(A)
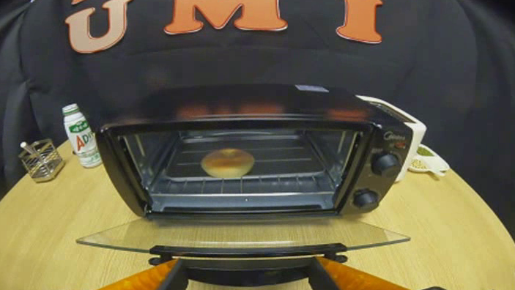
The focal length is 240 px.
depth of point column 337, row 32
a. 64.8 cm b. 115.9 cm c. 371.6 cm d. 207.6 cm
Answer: a
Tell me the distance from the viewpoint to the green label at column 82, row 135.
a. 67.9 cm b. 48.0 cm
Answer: b
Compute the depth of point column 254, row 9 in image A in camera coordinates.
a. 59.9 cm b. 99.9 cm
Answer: a
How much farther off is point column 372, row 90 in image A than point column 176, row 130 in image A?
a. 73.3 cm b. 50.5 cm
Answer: b
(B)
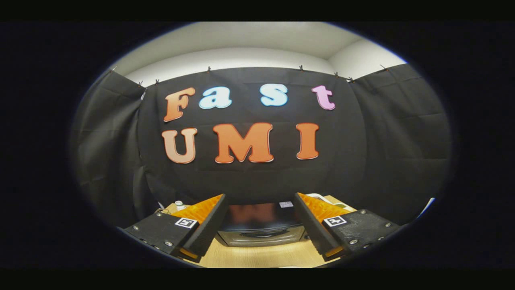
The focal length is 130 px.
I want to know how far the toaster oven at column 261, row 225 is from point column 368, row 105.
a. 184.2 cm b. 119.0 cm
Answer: b
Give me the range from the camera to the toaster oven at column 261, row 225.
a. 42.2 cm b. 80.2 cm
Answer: a
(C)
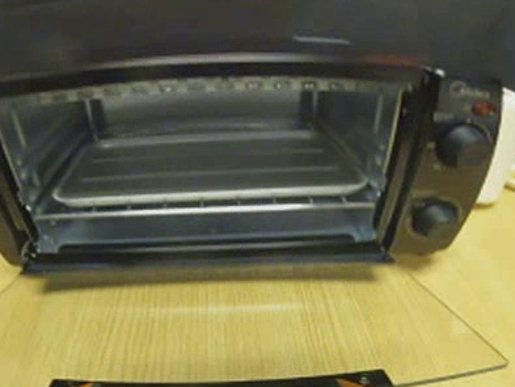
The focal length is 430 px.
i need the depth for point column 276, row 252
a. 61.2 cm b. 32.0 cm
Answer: b
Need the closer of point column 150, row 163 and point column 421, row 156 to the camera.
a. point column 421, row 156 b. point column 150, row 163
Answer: a
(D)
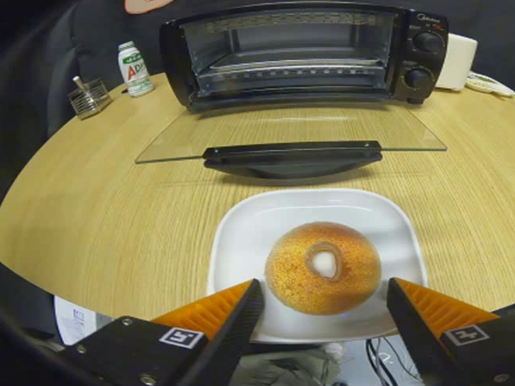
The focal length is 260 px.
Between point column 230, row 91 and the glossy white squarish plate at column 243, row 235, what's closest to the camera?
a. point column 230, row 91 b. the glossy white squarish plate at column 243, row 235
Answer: b
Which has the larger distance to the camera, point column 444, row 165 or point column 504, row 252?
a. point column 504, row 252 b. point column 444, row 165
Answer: b
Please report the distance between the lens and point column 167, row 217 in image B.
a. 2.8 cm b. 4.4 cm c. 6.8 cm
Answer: c
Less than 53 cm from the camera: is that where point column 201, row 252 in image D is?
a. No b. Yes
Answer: b
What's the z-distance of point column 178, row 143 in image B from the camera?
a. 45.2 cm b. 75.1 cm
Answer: b
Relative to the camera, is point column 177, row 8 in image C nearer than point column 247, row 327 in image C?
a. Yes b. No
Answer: b
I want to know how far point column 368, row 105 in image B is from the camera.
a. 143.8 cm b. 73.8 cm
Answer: b
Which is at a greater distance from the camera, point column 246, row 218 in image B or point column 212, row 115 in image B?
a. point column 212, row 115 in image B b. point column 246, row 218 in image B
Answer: a
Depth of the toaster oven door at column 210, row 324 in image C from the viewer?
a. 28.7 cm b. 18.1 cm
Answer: a
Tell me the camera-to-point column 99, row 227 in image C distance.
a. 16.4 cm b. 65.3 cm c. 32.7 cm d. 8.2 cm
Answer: c
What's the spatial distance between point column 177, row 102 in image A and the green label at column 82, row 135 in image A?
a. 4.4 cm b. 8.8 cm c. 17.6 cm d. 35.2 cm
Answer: d
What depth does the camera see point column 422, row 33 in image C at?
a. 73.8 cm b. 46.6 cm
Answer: a
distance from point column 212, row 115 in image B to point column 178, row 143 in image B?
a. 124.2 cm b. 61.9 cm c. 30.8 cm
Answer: c
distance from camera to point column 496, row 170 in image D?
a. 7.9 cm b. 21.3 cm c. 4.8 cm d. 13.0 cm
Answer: b
